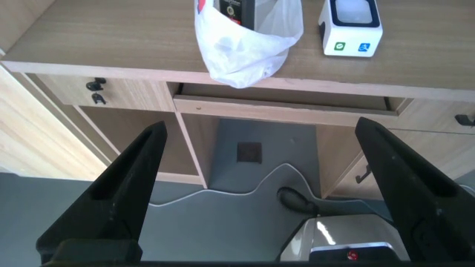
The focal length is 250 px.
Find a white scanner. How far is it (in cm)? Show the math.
Location: (352, 27)
Edges: (320, 28), (382, 28)
Size in the image = 382 − 320 = 62 px
Actual size ≈ 11.0 cm
Depth = focal length × actual size / size in the image = 250 × 11.0 / 62 = 44.4 cm
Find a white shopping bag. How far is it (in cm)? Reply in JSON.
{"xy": [241, 44], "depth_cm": 37.7}
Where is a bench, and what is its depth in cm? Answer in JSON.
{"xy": [111, 44], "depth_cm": 51.0}
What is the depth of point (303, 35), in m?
0.520
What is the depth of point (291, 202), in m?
1.029
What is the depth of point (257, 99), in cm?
56.2
